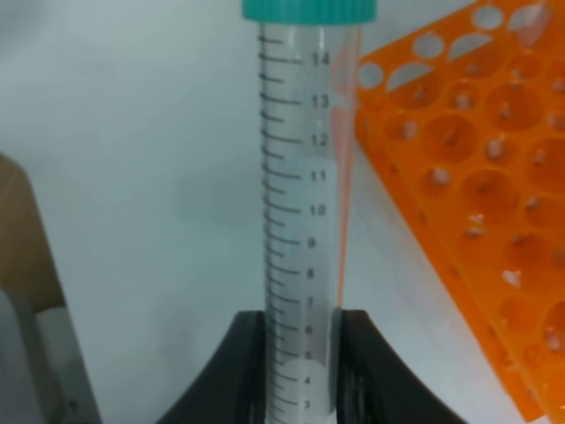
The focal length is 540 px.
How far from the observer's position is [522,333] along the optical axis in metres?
0.252

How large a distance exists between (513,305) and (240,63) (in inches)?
9.26

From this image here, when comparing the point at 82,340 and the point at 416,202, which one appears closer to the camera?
the point at 416,202

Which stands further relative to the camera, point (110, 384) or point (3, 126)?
point (3, 126)

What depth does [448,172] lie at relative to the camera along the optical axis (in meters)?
0.279

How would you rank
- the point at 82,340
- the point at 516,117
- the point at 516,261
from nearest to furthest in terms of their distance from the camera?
the point at 516,261
the point at 516,117
the point at 82,340

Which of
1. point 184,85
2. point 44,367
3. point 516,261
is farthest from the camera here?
point 44,367

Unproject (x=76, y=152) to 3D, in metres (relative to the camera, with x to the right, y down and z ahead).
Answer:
(-0.143, -0.042, 0.374)

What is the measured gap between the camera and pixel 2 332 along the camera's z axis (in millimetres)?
560

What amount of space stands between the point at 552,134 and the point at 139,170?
0.816ft

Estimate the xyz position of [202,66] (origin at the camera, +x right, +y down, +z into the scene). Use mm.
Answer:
(-58, -103, 380)

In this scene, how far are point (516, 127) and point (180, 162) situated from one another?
206 millimetres

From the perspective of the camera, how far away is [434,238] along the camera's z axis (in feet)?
0.923

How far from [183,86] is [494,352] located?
10.22 inches

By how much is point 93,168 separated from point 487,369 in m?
0.276

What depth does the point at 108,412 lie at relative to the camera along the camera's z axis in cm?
31.6

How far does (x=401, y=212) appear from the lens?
322mm

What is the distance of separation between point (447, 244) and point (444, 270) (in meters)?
0.031

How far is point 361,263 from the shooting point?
12.61 inches

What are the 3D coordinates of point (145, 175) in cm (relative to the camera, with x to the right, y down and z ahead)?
(-9.3, -2.5, 36.0)

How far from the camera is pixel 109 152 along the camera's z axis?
0.370 metres

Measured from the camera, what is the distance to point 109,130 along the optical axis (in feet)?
1.231
